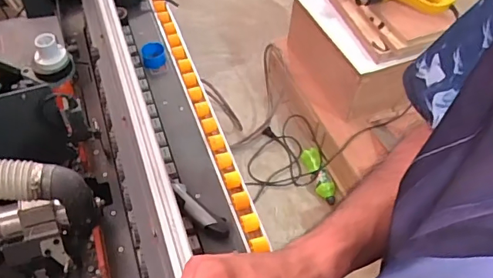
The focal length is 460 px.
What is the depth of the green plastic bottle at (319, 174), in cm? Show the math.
Edge pixels: (306, 148), (332, 205)
Actual span: about 22.0 cm
Span in pixels = sqrt((332 - 306)^2 + (205 - 148)^2) = 63 px
Distance from the camera = focal length * actual span / span in pixels = 460 * 22.0 / 63 = 160.6 cm
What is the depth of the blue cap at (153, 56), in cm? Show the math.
Edge pixels: (153, 41), (153, 71)
Actual span: about 6.3 cm
Span in pixels = 71 - 41 = 30 px
Distance from the camera = focal length * actual span / span in pixels = 460 * 6.3 / 30 = 96.6 cm
